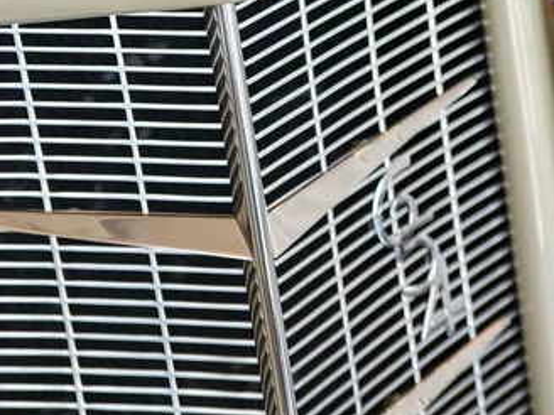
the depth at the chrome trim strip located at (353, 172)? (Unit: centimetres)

157.7cm, roughly.

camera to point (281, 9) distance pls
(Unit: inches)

59.9in, roughly.

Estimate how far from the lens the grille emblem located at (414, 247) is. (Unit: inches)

Close to 64.7in.

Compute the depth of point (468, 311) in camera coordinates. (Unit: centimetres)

Point (468, 311) sits about 170.2cm away.

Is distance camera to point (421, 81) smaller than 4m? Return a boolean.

true

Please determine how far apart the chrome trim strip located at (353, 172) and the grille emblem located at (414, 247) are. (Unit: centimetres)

Estimated: 10.2cm.

